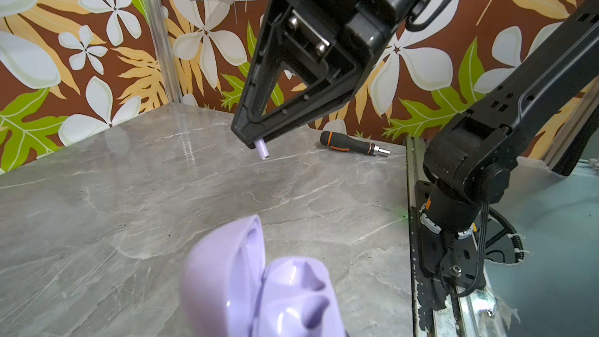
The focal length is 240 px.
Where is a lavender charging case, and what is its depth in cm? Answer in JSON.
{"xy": [296, 316], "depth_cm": 6.5}
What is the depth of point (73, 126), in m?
0.564
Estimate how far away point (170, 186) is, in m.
0.429
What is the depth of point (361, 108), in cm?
62.2
